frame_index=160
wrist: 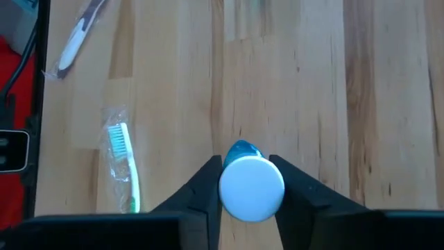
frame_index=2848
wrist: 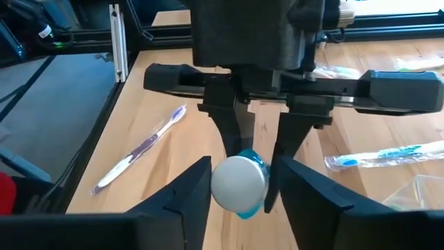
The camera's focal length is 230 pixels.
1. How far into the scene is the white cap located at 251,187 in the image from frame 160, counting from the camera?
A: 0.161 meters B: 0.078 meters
B
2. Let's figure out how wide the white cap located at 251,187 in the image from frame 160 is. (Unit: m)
0.022 meters
